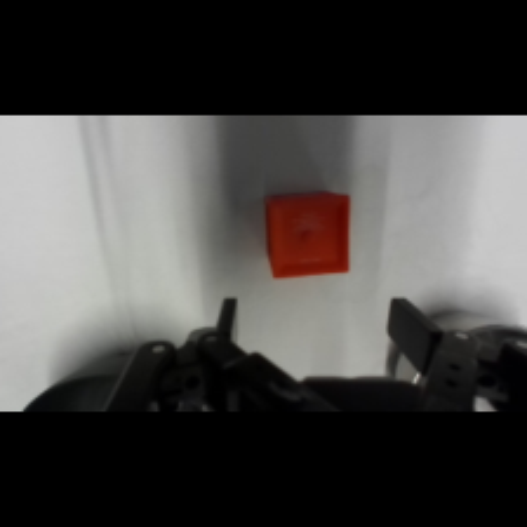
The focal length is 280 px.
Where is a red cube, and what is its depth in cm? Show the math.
Location: (309, 234)
Endpoints: (269, 235), (349, 235)
Size in pixels = 349 - 269 = 80 px
True size ≈ 5.6 cm
Depth = focal length × true size / size in pixels = 280 × 5.6 / 80 = 19.6 cm
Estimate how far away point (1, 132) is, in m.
0.22
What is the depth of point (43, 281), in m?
0.25
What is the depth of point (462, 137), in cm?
23.5
